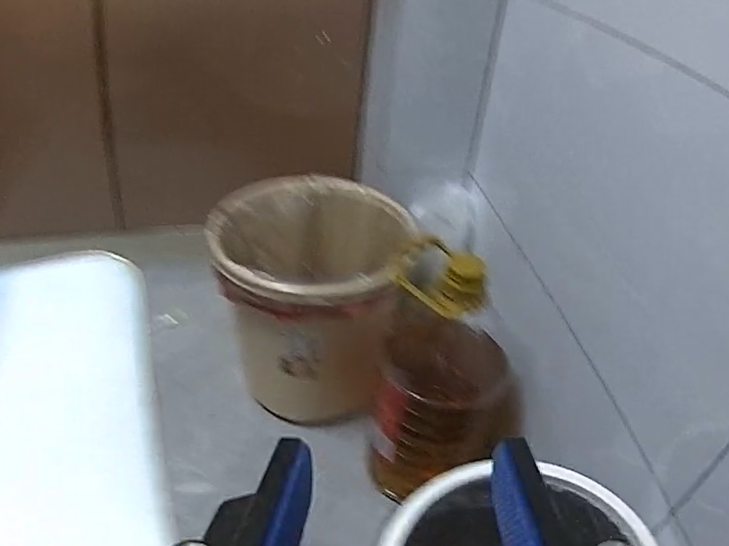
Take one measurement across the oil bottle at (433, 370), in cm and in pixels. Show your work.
True size ~ 15.0 cm
Opposite edges: (380, 365), (510, 378)
Apparent size = sqrt((510 - 380)**2 + (378 - 365)**2) = 131 px
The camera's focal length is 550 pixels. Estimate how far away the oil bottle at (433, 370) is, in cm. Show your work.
Distance from the camera = focal length * true size / apparent size = 550 * 15.0 / 131 = 63.0 cm
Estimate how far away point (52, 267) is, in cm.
29.8
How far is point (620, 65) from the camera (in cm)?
44.7
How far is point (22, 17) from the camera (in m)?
0.650
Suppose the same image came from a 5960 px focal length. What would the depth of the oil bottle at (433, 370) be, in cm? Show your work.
Distance from the camera = focal length * true size / apparent size = 5960 * 15.0 / 131 = 682.4 cm
